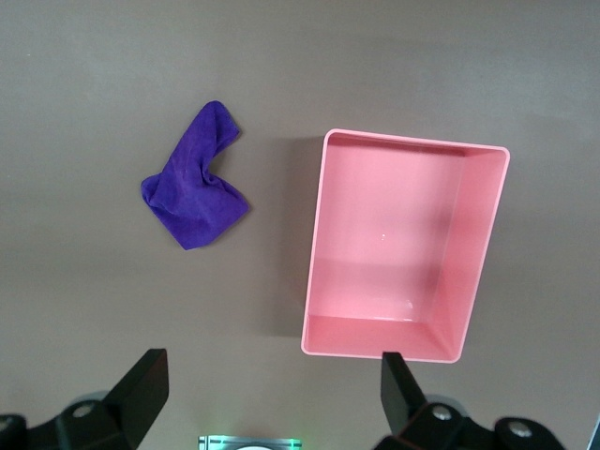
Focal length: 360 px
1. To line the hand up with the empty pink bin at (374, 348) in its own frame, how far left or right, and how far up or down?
12.4 centimeters to the right / 17.0 centimeters down
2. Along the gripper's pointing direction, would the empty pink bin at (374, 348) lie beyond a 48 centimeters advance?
no
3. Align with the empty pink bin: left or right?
right
